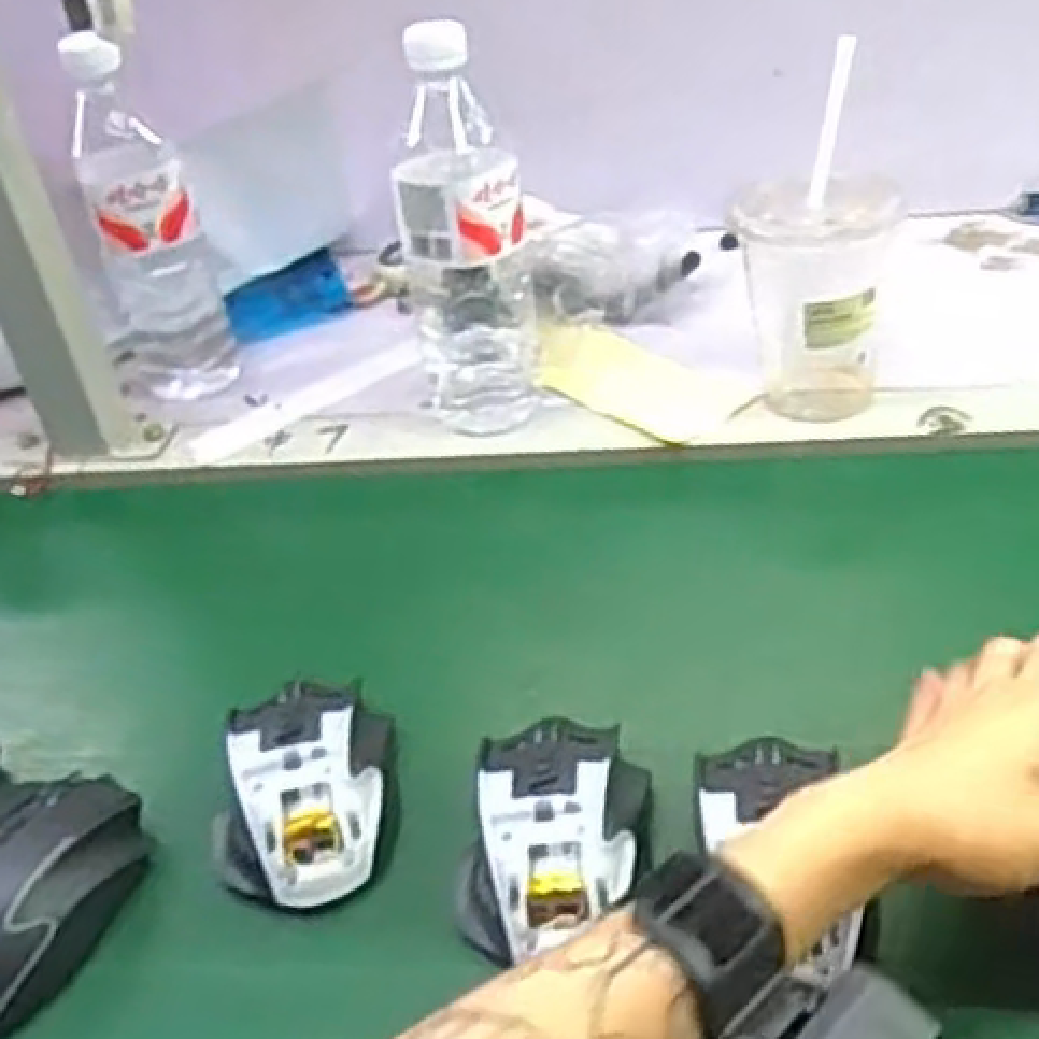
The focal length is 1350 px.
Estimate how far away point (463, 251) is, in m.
0.727
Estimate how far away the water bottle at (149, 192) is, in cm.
82.2
